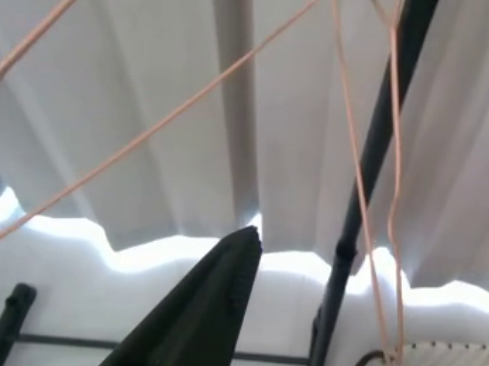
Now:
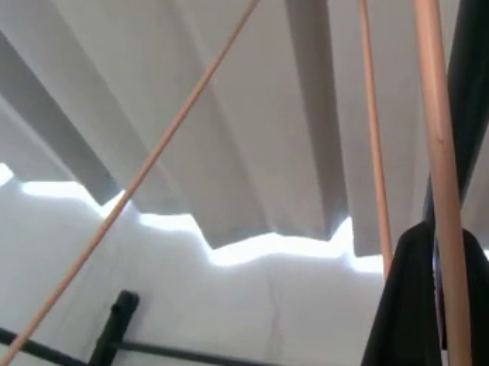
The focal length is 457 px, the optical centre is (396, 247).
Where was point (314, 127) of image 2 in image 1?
[229, 132]
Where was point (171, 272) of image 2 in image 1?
[71, 272]
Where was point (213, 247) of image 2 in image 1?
[115, 249]
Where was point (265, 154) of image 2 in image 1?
[178, 155]
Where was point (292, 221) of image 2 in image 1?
[200, 222]
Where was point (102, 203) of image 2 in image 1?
out of view
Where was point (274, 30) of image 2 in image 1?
[196, 48]
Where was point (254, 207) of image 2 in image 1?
[162, 210]
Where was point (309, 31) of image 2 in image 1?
[229, 51]
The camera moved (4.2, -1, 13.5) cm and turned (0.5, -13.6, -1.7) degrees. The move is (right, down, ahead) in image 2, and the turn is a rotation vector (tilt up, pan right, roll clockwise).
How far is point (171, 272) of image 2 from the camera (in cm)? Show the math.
Same point in image 1: (71, 272)
Lens distortion: too large to triangulate
Depth: about 115.0 cm
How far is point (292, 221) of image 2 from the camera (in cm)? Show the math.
Same point in image 1: (200, 222)
Lens distortion: small
Corrected for the turn = (200, 222) rotated by (-0.5, 13.6, 1.7) degrees = (319, 224)
Disparity in x = 319 - 292 = 27 px
Pixels from centre = 319 - 396 = -77 px
Depth = (focal length * move right - pixels from centre * move ahead) / disparity = (457 * 4.2 - (-77) * 13.5) / 27 = (1919.4 - (-1039.5)) / 27 = 2958.9 / 27 = 109.6 cm
